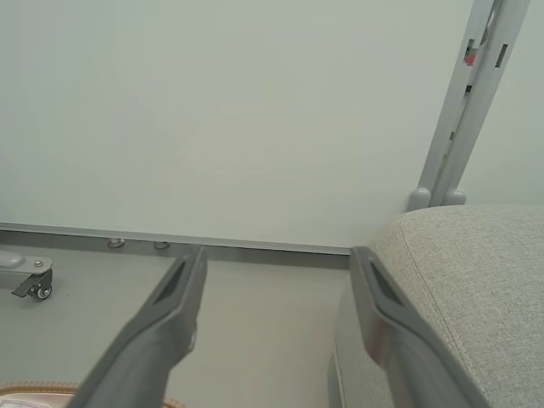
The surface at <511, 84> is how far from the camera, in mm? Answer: 613mm
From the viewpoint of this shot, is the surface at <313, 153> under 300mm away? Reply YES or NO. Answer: NO
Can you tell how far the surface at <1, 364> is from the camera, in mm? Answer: 576mm
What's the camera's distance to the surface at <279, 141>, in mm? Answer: 676mm
